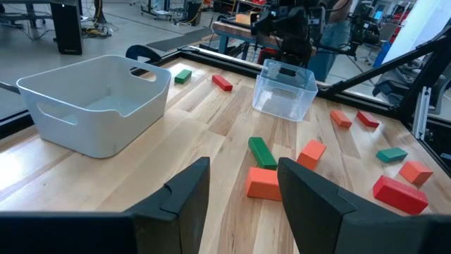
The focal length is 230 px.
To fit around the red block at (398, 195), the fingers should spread 0.04 m.
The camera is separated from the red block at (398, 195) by 0.34 m.
